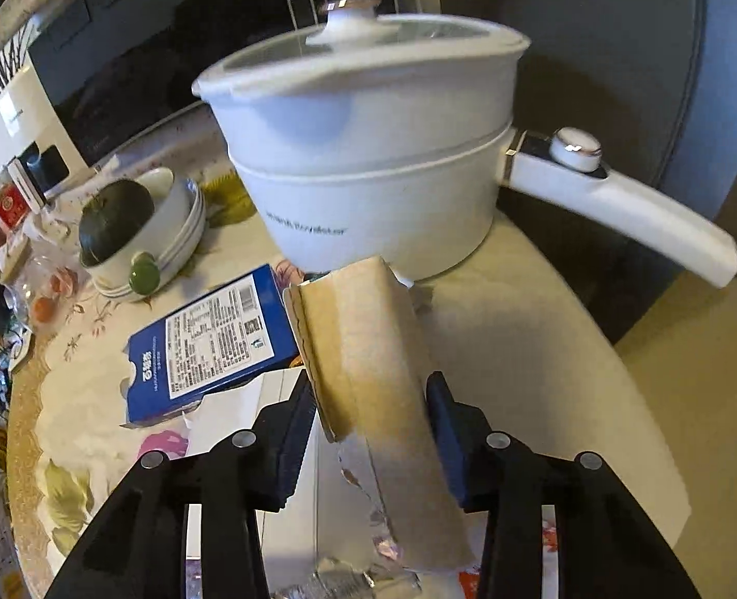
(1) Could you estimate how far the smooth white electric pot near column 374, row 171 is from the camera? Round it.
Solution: Around 6 in.
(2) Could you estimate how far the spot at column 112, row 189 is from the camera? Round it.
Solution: Around 10 in.
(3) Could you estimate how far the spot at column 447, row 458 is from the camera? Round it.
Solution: Around 3 in.
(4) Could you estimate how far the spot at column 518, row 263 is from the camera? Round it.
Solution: Around 10 in.
